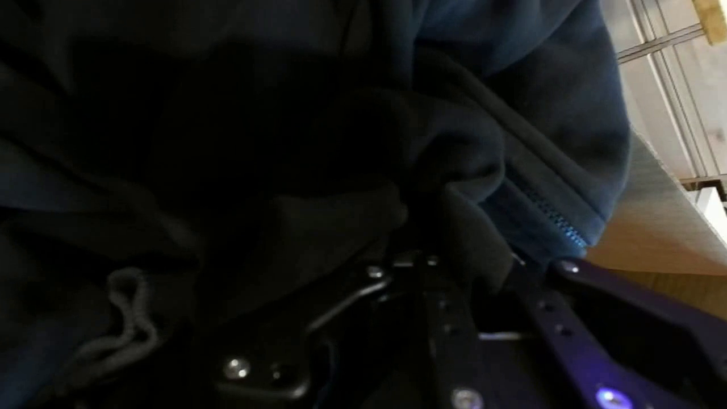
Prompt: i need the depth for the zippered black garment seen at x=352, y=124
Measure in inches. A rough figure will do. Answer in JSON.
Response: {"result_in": 5}

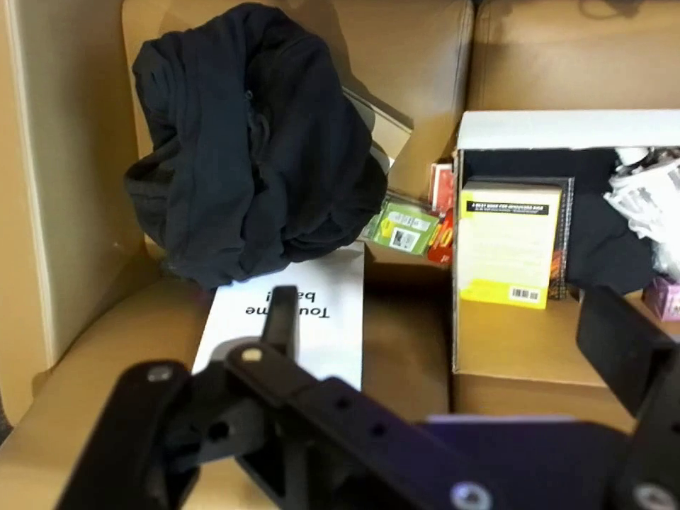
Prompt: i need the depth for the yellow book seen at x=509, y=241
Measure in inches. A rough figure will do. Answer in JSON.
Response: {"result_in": 31}

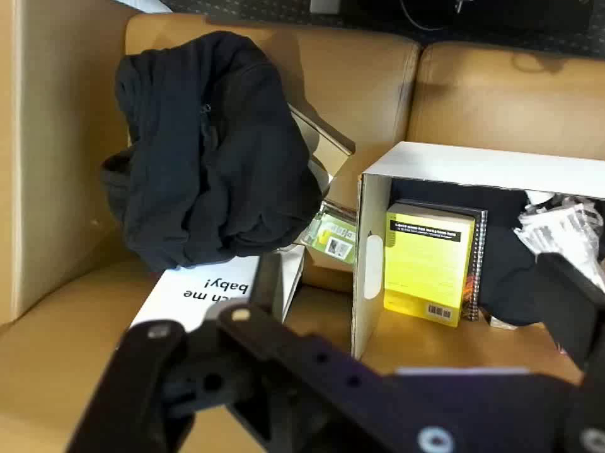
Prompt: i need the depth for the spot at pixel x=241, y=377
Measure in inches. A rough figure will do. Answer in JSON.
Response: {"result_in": 5}

